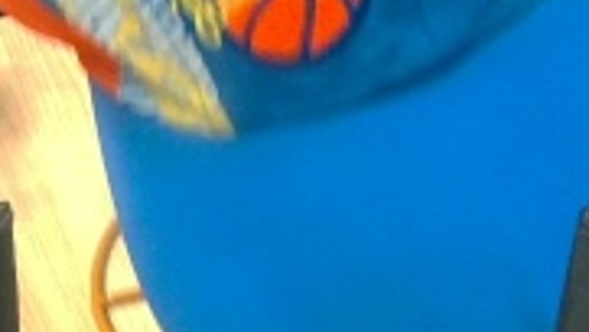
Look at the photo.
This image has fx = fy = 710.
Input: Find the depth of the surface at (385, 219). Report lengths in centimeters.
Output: I'd estimate 16.4cm.
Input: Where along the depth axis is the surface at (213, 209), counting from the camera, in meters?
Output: I'd say 0.173m.
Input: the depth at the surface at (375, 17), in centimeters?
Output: Roughly 15.5cm.
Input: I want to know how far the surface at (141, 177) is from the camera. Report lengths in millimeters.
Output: That's 183mm.
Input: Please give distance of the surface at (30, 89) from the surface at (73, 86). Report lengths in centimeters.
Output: Roughly 2.7cm.
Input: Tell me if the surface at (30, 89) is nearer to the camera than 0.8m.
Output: yes
